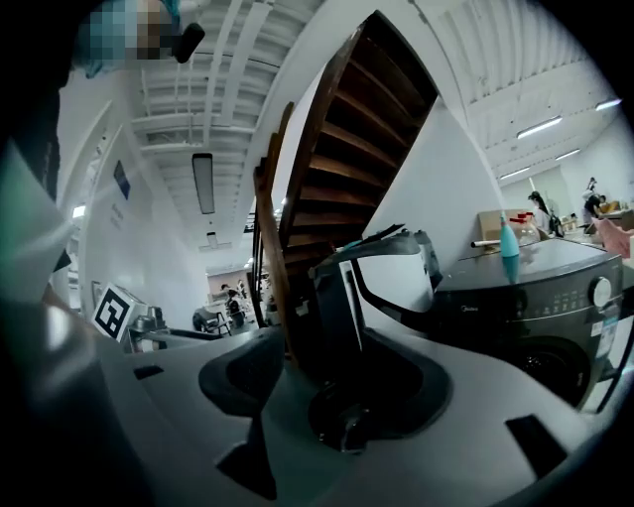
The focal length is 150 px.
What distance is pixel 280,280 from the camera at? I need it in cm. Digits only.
150.9

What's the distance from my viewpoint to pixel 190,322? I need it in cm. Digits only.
202.1

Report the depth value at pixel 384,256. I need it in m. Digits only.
0.658

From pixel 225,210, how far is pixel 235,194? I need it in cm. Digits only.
52.7

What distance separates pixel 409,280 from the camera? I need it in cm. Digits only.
61.8

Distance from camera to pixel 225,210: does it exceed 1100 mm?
yes

